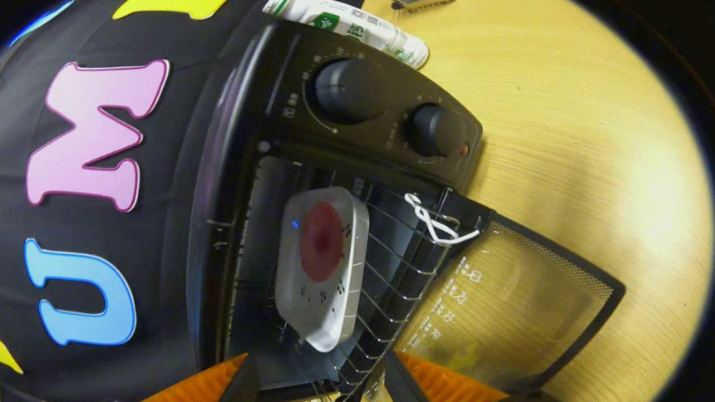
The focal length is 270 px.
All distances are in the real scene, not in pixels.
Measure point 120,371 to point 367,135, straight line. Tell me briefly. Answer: 0.887 meters or so.
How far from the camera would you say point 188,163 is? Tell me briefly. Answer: Close to 0.471 meters.
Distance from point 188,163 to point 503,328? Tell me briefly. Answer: Around 0.581 meters.
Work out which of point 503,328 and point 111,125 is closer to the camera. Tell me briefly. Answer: Point 503,328 is the nearer one.
